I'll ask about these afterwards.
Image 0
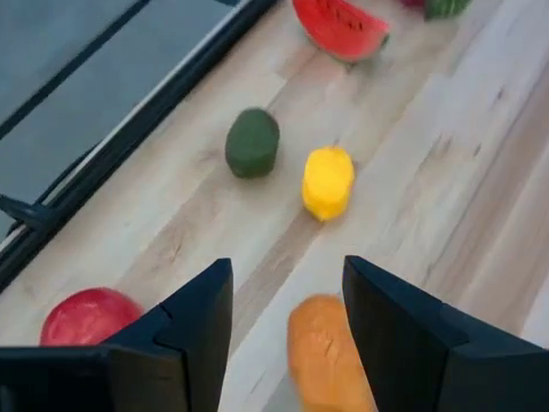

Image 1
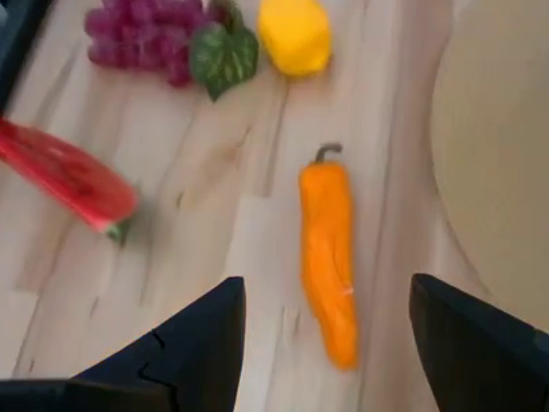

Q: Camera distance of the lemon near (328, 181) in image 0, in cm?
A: Approximately 32.6 centimetres.
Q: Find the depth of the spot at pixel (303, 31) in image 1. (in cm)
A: Approximately 29.9 centimetres.
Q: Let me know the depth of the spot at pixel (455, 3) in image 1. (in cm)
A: Approximately 33.0 centimetres.
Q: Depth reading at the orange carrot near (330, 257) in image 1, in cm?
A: Approximately 25.4 centimetres.
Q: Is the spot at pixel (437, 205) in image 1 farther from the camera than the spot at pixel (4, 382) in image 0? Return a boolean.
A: True
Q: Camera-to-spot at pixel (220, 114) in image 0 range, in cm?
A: Approximately 42.8 centimetres.
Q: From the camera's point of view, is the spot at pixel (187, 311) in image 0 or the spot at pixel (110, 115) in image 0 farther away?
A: The spot at pixel (110, 115) in image 0.
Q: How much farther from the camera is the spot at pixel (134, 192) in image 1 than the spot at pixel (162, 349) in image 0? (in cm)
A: 24.1 centimetres.
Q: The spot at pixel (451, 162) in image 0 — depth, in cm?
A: Approximately 37.2 centimetres.
